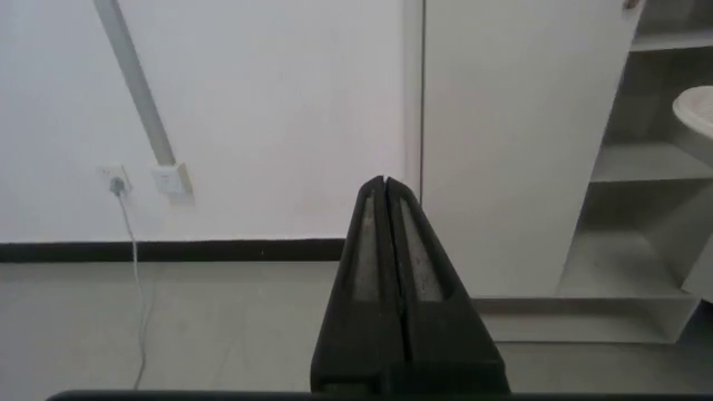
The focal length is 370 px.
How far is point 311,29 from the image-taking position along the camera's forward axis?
2.205 feet

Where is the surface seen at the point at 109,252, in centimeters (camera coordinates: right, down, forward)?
(-65.0, 12.9, 95.2)

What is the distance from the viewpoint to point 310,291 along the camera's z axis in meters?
0.843

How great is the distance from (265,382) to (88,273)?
60.3 cm

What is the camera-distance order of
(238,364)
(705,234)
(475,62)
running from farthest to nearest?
1. (238,364)
2. (705,234)
3. (475,62)

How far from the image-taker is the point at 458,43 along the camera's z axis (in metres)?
0.424

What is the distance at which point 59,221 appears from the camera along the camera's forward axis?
0.931 meters

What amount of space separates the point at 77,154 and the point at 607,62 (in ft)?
3.377

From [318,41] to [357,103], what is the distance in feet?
0.443

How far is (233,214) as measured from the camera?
34.61 inches

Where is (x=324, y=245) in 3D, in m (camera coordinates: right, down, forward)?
(-0.073, 0.102, 0.889)

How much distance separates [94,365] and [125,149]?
1.538 ft

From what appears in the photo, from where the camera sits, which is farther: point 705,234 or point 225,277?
point 225,277

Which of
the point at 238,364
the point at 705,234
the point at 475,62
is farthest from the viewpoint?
the point at 238,364

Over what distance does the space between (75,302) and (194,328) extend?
0.338 meters

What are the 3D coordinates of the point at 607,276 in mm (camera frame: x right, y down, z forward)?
(484, 139, 680)

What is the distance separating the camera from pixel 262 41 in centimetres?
68.8

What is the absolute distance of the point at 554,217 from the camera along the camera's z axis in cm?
54.4

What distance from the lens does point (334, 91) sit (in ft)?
2.360

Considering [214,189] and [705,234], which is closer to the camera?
[705,234]

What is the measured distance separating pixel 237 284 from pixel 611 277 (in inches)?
31.41

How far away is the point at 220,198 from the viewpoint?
85.9 centimetres

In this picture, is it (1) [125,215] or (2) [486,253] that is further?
(1) [125,215]
